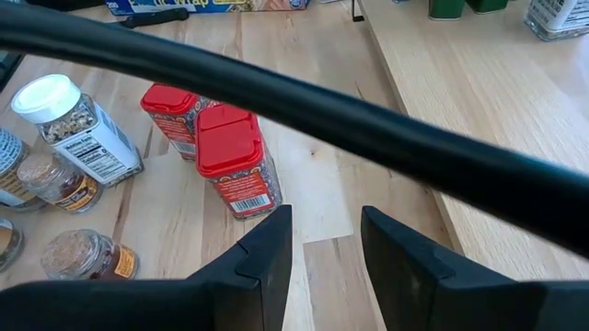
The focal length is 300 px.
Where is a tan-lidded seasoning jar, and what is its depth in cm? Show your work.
Position in the image: (50, 176)
Edges: (46, 200), (72, 163)
Size in pixels = √((72 - 46)² + (200 - 163)²) = 45 px
Actual size ≈ 4.1 cm
Distance from the camera = focal length × actual size / size in pixels = 300 × 4.1 / 45 = 27.3 cm
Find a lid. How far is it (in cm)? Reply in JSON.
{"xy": [48, 97], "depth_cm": 22.9}
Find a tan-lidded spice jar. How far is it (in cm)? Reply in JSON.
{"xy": [83, 254], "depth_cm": 20.4}
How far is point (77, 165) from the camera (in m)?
0.271
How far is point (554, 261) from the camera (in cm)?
17.5
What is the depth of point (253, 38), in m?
0.423
